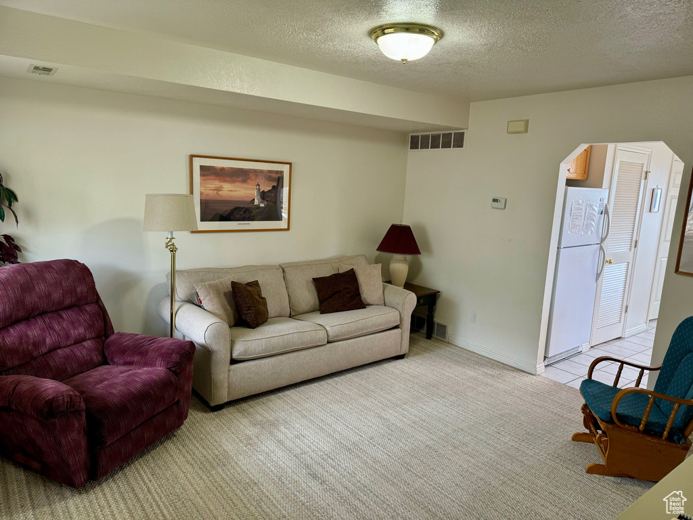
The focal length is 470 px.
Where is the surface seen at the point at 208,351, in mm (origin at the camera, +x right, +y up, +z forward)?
(-949, -627, 3223)

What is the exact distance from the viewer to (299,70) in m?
3.47

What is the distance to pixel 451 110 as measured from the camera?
14.6 ft

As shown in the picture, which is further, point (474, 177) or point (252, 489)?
point (474, 177)

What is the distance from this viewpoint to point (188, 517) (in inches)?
88.7

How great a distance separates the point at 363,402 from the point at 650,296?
432cm

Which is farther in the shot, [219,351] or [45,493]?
[219,351]

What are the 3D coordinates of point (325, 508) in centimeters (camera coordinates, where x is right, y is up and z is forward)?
(-10, -125, 236)

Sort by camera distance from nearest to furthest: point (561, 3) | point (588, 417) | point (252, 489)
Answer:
1. point (561, 3)
2. point (252, 489)
3. point (588, 417)

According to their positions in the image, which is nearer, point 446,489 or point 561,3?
point 561,3

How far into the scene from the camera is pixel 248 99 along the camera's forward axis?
3.48 metres

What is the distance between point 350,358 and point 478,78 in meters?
2.45

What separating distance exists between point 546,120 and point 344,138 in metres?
1.92

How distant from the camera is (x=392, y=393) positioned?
12.2 feet

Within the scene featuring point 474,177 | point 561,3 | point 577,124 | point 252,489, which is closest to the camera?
point 561,3

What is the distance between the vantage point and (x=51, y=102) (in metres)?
3.28

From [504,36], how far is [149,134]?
8.82 ft

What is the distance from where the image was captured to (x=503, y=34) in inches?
98.1

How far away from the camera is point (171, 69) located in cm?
297

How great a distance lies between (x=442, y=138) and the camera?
4.86 metres

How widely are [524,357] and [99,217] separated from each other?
150 inches

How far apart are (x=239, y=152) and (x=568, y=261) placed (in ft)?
10.4

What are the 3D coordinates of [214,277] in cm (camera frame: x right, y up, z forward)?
(-111, -15, 391)
